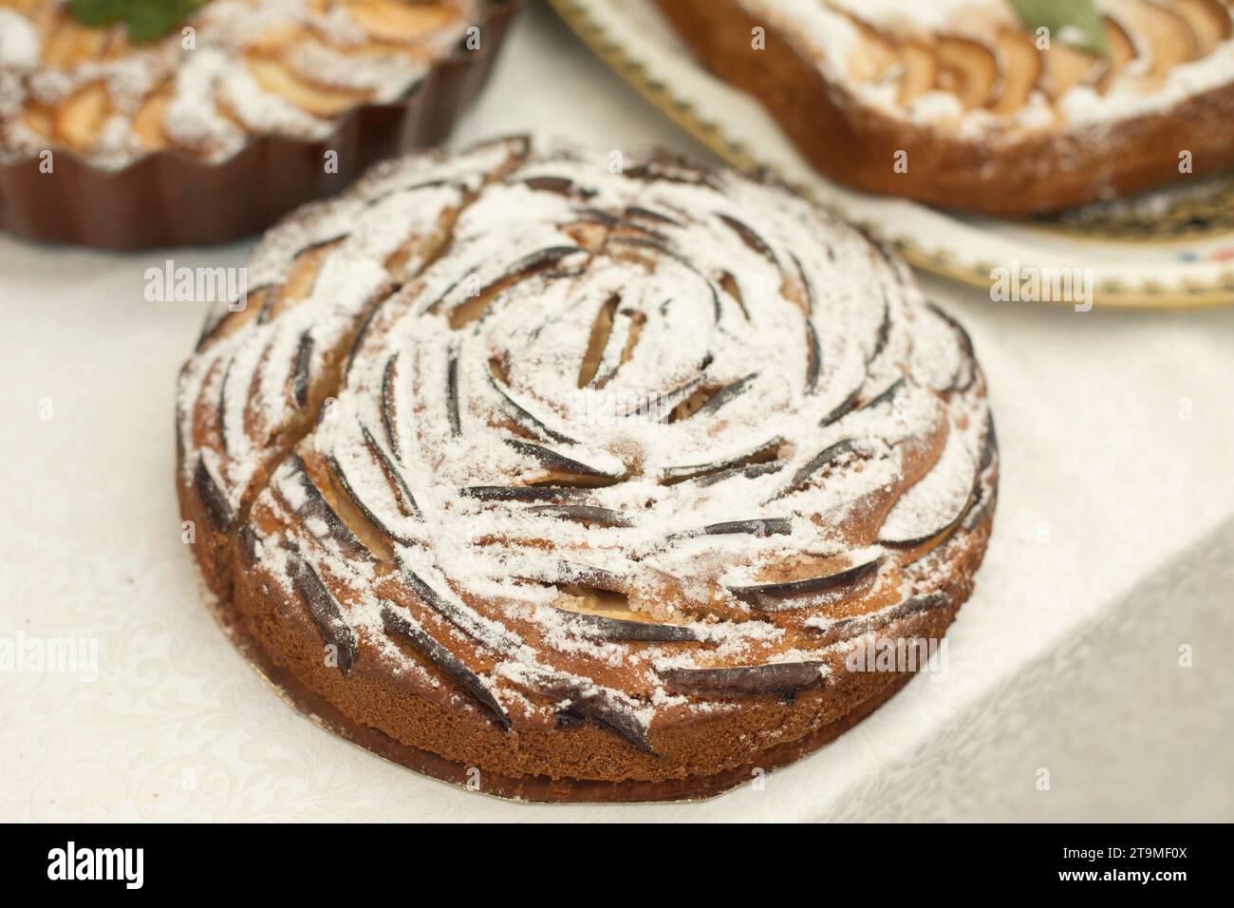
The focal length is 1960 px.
Query: Edge to edge, how wide is the tart in baking pan @ column 584, row 471, in centimetres?
Result: About 24.5 cm.
Query: Checking: how far is the tart in baking pan @ column 584, row 471 from my camera right now, in centimetres?
Result: Roughly 57.6 cm from the viewpoint.
